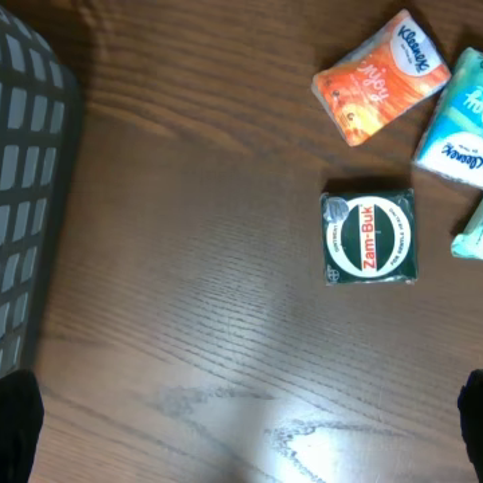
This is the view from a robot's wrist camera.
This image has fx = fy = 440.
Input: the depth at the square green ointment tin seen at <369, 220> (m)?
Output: 0.293 meters.
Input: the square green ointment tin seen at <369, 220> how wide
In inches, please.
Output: 2.4 inches.
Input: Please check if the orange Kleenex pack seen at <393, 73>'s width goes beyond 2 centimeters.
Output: Yes.
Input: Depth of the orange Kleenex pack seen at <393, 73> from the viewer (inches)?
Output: 10.6 inches.
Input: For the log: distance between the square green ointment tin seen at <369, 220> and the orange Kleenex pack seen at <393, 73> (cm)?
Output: 9.4 centimeters.
